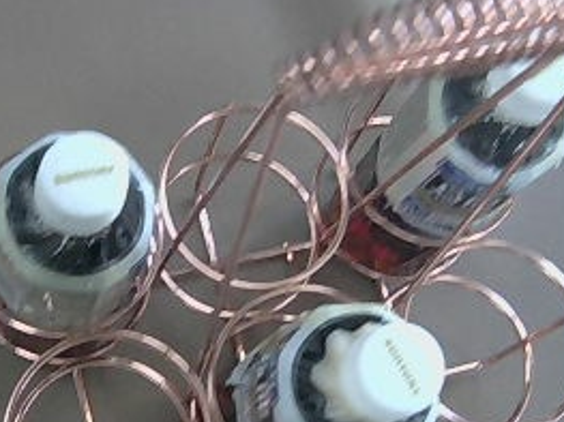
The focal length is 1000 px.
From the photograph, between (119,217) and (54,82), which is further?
(54,82)

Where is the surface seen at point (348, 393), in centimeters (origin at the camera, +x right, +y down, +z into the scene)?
(2.4, 6.7, 36.8)

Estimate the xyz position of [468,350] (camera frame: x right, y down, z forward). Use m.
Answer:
(0.096, 0.072, 0.526)

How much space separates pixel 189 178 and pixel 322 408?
0.591 feet

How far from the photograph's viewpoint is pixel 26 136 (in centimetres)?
50.9

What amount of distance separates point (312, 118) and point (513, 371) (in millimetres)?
170

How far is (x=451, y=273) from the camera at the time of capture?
21.07 inches

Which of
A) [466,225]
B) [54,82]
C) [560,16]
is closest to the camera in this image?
[560,16]

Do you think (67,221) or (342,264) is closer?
(67,221)

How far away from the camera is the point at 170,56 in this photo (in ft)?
1.77

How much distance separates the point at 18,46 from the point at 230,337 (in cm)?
19.0

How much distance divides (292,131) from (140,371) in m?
0.15

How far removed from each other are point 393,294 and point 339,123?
9.8cm

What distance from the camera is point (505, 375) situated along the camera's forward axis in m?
0.53

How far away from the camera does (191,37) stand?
0.54m

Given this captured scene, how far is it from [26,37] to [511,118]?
0.26 metres

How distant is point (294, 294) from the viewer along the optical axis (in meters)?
0.51

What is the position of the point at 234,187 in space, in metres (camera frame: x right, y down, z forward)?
(-0.025, -0.012, 0.525)

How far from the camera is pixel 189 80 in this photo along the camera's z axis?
1.761ft

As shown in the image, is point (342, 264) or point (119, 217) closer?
point (119, 217)

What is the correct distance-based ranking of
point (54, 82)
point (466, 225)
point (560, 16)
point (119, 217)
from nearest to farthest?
point (560, 16) < point (119, 217) < point (466, 225) < point (54, 82)

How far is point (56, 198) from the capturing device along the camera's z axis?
356 millimetres

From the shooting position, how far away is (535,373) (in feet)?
1.74
